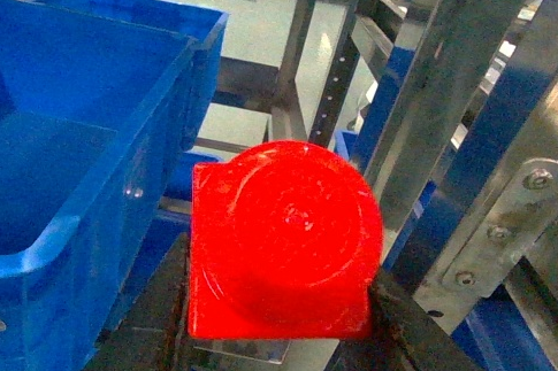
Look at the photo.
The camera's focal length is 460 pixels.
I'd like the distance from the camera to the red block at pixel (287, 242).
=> Roughly 0.070m.
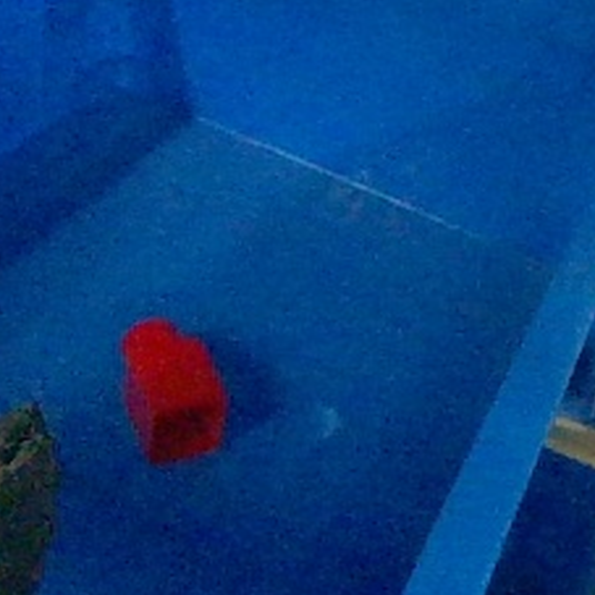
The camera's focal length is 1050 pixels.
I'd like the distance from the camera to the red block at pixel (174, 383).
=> Roughly 0.422m.
